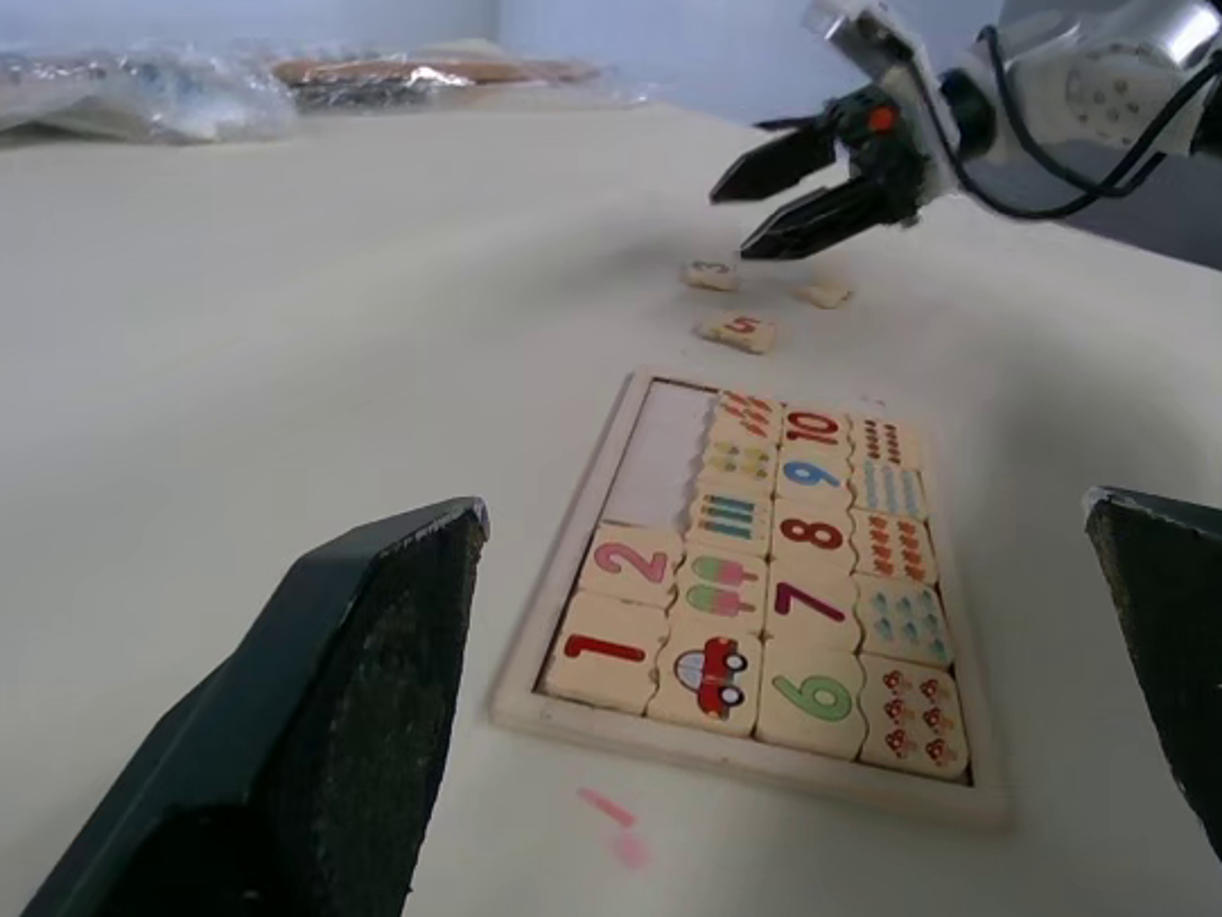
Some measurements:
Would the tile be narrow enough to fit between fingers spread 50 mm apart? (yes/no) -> yes
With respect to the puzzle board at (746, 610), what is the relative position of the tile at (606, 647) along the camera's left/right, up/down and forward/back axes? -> left 38 mm, down 5 mm and back 23 mm
